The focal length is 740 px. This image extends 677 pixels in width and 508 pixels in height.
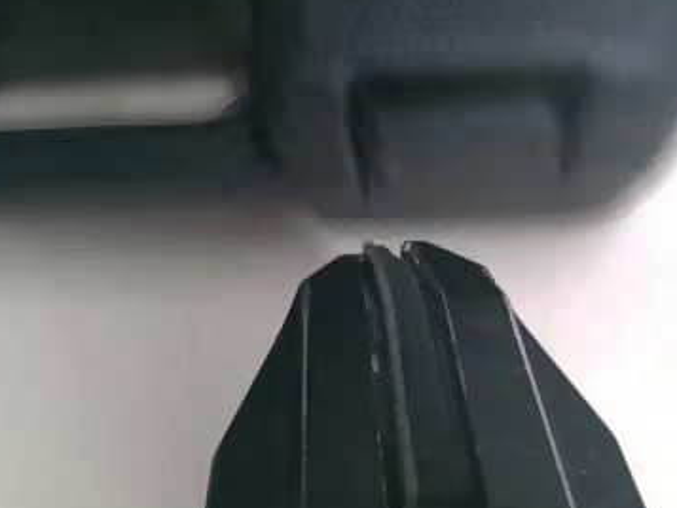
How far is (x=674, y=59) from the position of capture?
93 millimetres

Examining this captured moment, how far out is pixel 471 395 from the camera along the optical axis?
0.208 feet

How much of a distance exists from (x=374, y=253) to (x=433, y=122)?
0.088 feet

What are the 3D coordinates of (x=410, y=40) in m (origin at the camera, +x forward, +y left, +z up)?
(0.093, -0.009, 0.027)

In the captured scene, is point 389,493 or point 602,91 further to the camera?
point 602,91

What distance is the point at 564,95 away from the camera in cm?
9.5

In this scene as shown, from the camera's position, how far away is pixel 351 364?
0.218 ft

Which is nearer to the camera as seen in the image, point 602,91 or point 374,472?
point 374,472

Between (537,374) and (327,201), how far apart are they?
0.06m

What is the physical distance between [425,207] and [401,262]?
0.139 feet

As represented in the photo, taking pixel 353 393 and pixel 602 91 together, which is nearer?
pixel 353 393

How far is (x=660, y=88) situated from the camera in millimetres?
94

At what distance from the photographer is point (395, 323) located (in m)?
0.07

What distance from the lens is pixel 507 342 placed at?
6.9 cm

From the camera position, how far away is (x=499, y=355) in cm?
6.7

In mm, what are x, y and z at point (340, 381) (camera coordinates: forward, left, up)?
(65, 0, -11)

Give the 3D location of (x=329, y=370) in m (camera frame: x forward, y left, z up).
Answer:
(0.066, 0.001, -0.010)

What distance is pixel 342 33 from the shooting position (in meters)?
0.09
